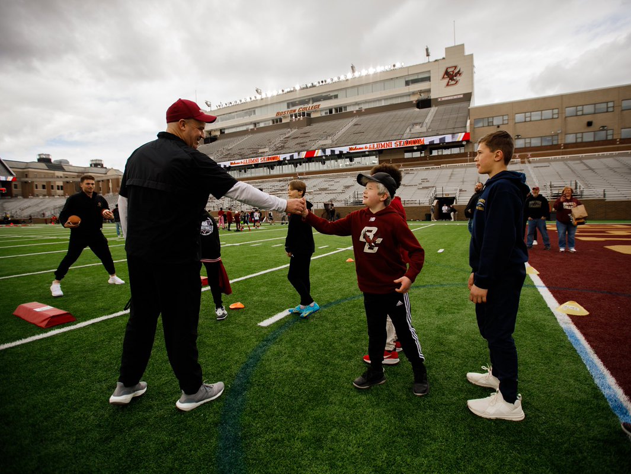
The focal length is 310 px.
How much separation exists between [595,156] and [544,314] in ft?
138

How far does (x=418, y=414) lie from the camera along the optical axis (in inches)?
93.7

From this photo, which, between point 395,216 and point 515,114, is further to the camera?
point 515,114

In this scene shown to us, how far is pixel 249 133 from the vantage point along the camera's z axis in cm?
6445

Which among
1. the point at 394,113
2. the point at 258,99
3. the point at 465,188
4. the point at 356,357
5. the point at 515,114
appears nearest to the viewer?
the point at 356,357

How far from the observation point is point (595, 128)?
3634 cm

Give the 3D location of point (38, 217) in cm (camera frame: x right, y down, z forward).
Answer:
(-3973, -283, 4629)

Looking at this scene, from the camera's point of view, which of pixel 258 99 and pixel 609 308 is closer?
pixel 609 308

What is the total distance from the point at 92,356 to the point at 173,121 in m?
2.79

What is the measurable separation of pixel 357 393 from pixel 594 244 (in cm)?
1227

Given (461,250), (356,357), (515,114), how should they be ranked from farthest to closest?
(515,114)
(461,250)
(356,357)

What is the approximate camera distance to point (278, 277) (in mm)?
7175

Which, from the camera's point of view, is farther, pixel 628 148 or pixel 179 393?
pixel 628 148

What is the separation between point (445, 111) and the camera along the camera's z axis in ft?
149

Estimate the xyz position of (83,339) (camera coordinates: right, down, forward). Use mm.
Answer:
(-2870, 1263, 3964)

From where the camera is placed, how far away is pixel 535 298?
16.4 feet

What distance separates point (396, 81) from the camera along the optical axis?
53.0 meters

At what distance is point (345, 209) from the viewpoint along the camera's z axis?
108ft

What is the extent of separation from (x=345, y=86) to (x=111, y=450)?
206 feet

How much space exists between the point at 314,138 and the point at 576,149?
1403 inches

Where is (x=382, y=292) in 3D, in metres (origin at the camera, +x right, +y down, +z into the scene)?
(0.58, 0.47, 2.63)

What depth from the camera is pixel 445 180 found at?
1320 inches

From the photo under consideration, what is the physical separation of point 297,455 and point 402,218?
2105 millimetres
